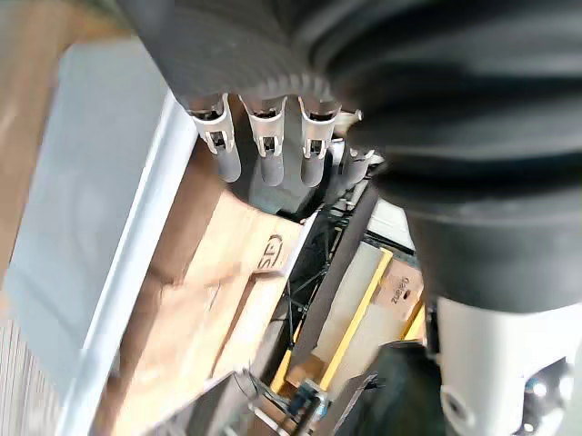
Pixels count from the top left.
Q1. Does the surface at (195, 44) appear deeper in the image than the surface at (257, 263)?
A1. no

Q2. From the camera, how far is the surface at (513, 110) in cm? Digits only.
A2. 4.9

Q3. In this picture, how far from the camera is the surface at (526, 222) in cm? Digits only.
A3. 5.4

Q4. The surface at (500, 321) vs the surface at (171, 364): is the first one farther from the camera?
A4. no

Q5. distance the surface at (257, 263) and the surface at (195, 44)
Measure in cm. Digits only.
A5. 36.7

